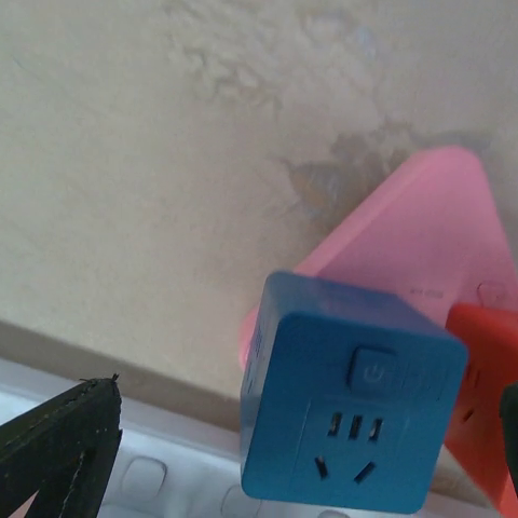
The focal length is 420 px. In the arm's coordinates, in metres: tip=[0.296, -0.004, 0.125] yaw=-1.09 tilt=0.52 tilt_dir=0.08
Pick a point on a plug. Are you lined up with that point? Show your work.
Plug: at (355, 406)
Where the gripper would land: (290, 375)
Gap right in the image ≈ 0.019 m
Gap up in the image ≈ -0.010 m
Image right, in the arm's axes = (cos(yaw), sin(yaw)) = (cos(-1.09), sin(-1.09)) = (0.462, -0.887)
Image up, in the arm's axes = (-sin(yaw), cos(yaw)) = (0.887, 0.462)
Move = gap right · image right + gap up · image up = 0.019 · (0.462, -0.887) + (-0.010) · (0.887, 0.462) = (0.000, -0.021) m
New position = tip + move = (0.296, -0.004) + (0.000, -0.021) = (0.296, -0.025) m
Distance to move = √(0.000² + (-0.021)²) = 0.021 m
Lined up (within 0.02 m)? 0.021 ≥ 0.02, so no
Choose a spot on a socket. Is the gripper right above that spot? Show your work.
Socket: at (167, 469)
Where the gripper would land: (290, 375)
Gap right in the image ≈ -0.041 m
Gap up in the image ≈ -0.052 m
Image right, in the arm's axes = (cos(yaw), sin(yaw)) = (cos(-1.09), sin(-1.09)) = (0.462, -0.887)
Image up, in the arm's axes = (-sin(yaw), cos(yaw)) = (0.887, 0.462)
Move = gap right · image right + gap up · image up = -0.041 · (0.462, -0.887) + (-0.052) · (0.887, 0.462) = (-0.065, 0.012) m
New position = tip + move = (0.296, -0.004) + (-0.065, 0.012) = (0.231, 0.008) m
Distance to move = √((-0.065)² + 0.012²) = 0.066 m
Lined up (within 0.02 m)? 0.066 ≥ 0.02, so no
